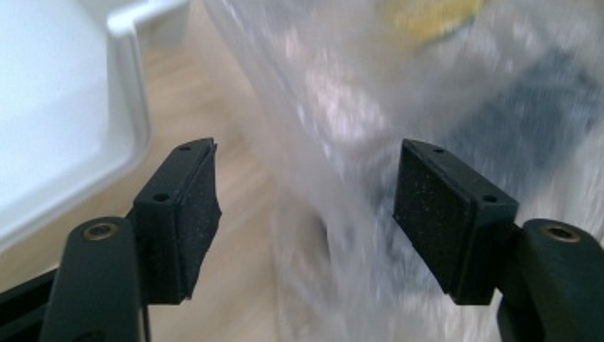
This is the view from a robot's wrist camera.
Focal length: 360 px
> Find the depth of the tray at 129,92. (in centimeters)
The tray at 129,92 sits about 12.3 centimeters away.
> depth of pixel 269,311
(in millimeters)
Pixel 269,311 sits about 168 millimeters away.
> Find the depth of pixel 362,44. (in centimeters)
Close to 24.9 centimeters.
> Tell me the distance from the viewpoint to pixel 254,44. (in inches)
Roughly 8.3 inches from the viewpoint.
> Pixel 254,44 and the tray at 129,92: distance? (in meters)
Straight line: 0.105 meters.
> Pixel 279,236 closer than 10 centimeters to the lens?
No
